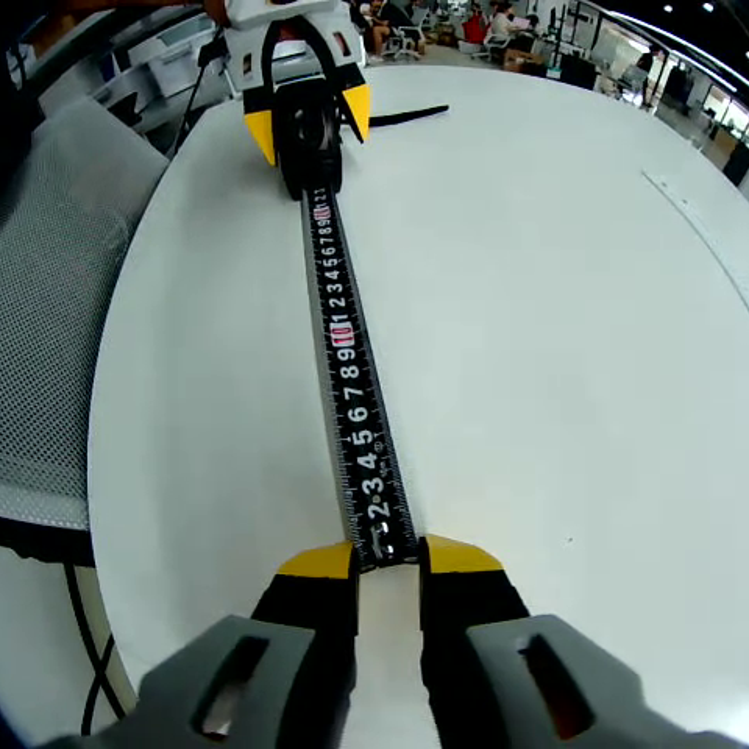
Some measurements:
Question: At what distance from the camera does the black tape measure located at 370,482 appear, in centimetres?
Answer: 12.4 cm.

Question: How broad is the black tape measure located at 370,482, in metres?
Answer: 0.024 m.

